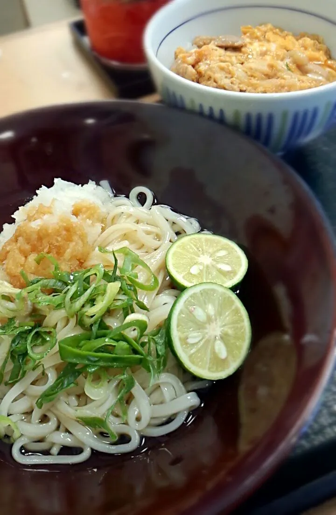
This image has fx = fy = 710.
How far is the chicken piece @ (219,41) from the sliced green onion @ (96,357)?
A) 8.2 centimetres B) 13.6 centimetres C) 22.6 centimetres D) 37.4 centimetres
C) 22.6 centimetres
Can you tell if the sliced green onion @ (96,357) is closer to the camera than the chicken piece @ (219,41)?
A) Yes B) No
A) Yes
The point at (157,144) — depth?
A) 43.9 centimetres B) 28.2 centimetres
A) 43.9 centimetres
Judging from the image, how far is the point at (83,224) from the point at (157,144)?
A) 6.9 centimetres B) 12.3 centimetres
A) 6.9 centimetres
Measure how far the point at (185,136) and the point at (245,277) are from each other.
A) 1.2 centimetres B) 4.8 centimetres C) 9.6 centimetres D) 2.4 centimetres
C) 9.6 centimetres
Tell me the distance between the camera and the point at (83,224).
A) 42.0 centimetres B) 69.7 centimetres
A) 42.0 centimetres
What's the z-distance of the point at (185,136) from the camera?
A) 42.6 centimetres B) 85.9 centimetres
A) 42.6 centimetres
